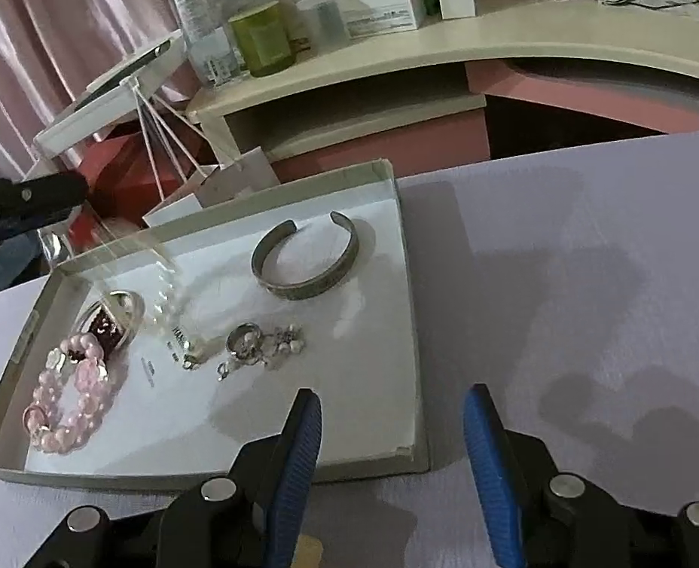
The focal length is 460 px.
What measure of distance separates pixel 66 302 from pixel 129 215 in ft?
1.246

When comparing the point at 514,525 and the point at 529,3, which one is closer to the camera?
the point at 514,525

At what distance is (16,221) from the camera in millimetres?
166

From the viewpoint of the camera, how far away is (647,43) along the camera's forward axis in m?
0.399

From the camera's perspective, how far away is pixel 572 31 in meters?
0.461

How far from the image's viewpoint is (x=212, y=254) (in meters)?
0.316

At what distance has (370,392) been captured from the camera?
0.673ft

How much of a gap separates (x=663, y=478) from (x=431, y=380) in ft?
0.357

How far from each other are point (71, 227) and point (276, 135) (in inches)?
13.99

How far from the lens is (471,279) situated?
0.758 ft

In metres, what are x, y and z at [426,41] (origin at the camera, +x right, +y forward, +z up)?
(0.094, 0.539, 0.315)

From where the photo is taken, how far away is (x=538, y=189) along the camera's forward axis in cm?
26.1

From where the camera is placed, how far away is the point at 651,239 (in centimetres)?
20.8

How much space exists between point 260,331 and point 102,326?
13.5 cm

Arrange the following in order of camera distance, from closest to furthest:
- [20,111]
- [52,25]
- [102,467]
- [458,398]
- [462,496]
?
[462,496] < [458,398] < [102,467] < [52,25] < [20,111]

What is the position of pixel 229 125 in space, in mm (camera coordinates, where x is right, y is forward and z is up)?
(-166, 592, 213)

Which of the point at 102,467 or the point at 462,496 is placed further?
the point at 102,467

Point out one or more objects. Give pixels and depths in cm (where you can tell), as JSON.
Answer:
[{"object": "open silver cuff bangle", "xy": [312, 261]}, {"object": "white pearl strand", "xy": [165, 295]}, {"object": "pink bead bracelet", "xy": [67, 397]}, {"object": "lilac tabletop", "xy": [696, 322], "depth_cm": 17.0}, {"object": "shallow grey cardboard tray", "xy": [18, 352], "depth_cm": 28.8}]
